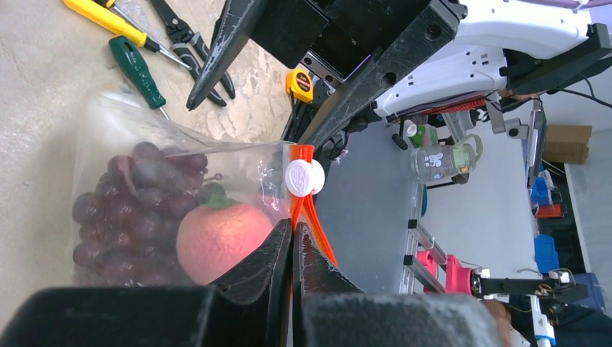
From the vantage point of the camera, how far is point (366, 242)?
72.0 cm

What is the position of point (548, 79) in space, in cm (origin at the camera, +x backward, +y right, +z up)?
(-39.0, 30.1, 12.1)

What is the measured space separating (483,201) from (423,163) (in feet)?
6.141

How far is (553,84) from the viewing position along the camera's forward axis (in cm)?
39.8

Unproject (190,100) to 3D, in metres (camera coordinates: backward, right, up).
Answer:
(-0.169, -0.065, 0.040)

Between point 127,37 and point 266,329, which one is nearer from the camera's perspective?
point 266,329

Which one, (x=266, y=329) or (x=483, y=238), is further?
(x=483, y=238)

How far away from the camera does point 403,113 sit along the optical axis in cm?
89.5

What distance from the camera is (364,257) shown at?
0.706 metres

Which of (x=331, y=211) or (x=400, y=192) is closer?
(x=331, y=211)

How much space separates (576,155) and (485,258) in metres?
1.364

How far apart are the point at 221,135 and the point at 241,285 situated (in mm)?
414

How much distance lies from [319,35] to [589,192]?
129.49 inches

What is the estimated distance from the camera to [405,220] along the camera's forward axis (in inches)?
35.60

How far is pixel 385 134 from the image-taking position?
0.886 meters

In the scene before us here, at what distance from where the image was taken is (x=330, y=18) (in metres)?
0.187

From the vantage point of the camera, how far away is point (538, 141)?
67.4 cm

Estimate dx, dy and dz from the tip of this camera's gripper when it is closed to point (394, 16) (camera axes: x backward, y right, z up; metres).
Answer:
(-0.024, 0.054, 0.112)

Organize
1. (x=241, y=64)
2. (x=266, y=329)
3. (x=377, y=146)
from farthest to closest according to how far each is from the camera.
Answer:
(x=377, y=146)
(x=241, y=64)
(x=266, y=329)

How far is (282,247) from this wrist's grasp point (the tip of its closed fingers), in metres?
0.042

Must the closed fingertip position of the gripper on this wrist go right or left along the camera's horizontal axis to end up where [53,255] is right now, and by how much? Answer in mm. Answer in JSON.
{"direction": "left", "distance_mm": 237}

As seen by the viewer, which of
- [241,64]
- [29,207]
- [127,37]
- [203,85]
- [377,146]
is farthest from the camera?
[377,146]

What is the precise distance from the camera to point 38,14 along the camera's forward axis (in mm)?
312

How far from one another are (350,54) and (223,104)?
11.67 inches

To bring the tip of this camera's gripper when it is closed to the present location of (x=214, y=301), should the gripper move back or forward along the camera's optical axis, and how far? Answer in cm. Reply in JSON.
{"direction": "back", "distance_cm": 11.2}

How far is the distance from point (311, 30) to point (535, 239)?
106.45 inches

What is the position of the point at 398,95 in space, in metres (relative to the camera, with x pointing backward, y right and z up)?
(-0.513, 0.145, 0.130)
